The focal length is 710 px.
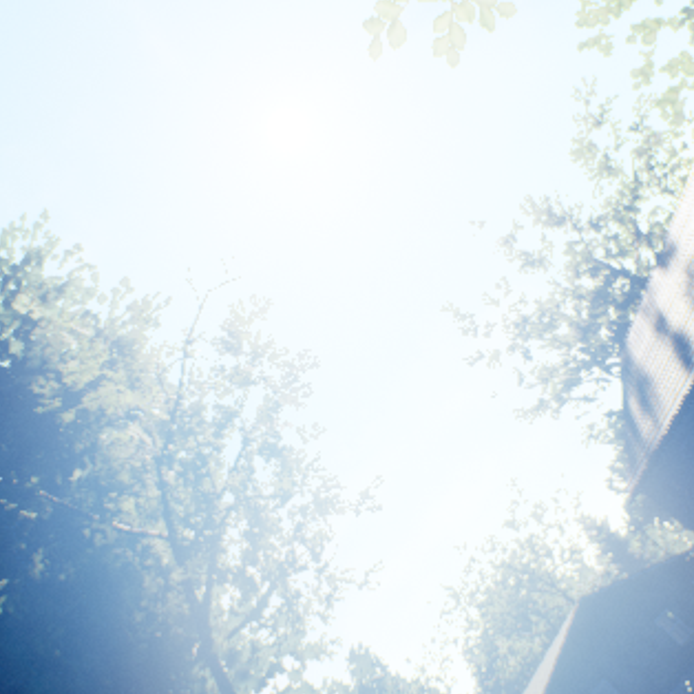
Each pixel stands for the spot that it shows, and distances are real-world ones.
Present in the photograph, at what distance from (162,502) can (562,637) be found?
23998mm

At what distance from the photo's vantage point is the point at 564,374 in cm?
4131

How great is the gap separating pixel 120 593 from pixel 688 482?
18.5 meters

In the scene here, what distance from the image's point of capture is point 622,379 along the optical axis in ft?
95.7

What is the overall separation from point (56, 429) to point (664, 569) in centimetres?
2987

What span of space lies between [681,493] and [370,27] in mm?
25207

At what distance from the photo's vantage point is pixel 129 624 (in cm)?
1690

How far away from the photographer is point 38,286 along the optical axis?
3283 centimetres

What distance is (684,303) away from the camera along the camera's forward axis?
22187mm

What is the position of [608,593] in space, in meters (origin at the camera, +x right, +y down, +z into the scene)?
(13.37, 12.63, 34.89)

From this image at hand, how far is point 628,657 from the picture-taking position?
32.8m

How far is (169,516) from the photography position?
60.2 feet

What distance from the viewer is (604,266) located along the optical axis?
37586mm

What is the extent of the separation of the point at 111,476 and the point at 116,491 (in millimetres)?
1815

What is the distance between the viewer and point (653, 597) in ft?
114

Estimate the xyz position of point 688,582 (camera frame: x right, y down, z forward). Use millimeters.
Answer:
(17498, 12131, 34979)

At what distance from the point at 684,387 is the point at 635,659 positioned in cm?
1840

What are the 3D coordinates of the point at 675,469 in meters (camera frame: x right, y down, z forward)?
(11.19, 4.24, 23.49)
